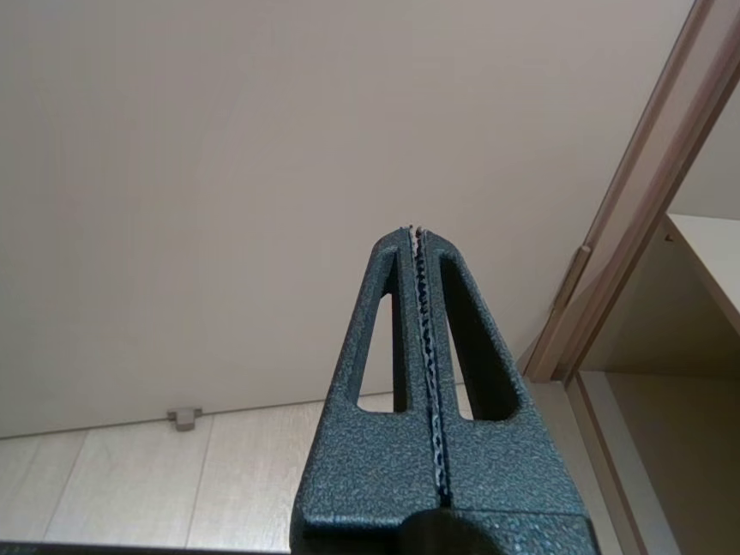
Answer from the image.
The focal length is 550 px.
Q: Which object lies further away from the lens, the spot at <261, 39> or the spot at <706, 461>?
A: The spot at <706, 461>.
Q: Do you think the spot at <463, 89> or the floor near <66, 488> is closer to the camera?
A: The spot at <463, 89>.
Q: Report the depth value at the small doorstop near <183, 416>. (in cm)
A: Approx. 83.3 cm.
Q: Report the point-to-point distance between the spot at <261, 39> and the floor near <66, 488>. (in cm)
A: Approx. 66.8 cm.
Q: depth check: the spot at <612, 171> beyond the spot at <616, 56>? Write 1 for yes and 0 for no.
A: 1
